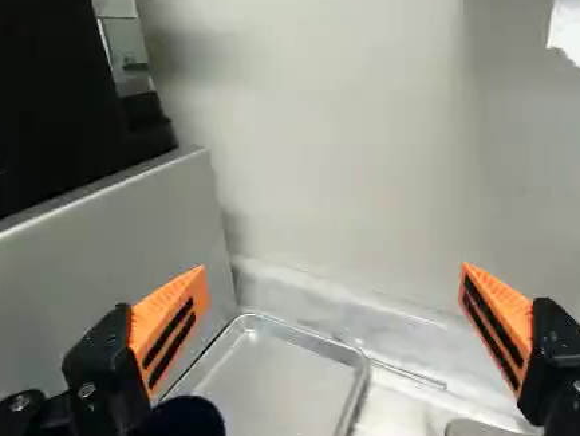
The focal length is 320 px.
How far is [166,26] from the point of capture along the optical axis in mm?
456

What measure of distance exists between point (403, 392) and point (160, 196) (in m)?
0.418

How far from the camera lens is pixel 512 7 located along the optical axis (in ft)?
0.848

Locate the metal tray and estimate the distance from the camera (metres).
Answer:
(280, 408), 0.458 metres

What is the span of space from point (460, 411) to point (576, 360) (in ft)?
1.349

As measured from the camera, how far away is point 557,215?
317mm

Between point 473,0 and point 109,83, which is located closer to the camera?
point 473,0

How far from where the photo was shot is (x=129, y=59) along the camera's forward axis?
1.216 feet

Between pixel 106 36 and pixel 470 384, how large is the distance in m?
0.622

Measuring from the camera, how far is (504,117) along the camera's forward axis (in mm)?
301

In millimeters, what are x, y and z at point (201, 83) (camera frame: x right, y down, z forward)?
(-127, -195, 473)

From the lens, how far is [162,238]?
1.303 feet

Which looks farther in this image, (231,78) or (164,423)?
(231,78)

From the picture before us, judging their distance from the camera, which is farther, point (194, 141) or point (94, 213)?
point (194, 141)

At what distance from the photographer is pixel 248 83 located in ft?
1.427

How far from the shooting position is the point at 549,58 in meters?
0.261

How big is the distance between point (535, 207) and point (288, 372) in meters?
0.407

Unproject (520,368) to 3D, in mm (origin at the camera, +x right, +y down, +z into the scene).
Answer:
(87, 57, 114)
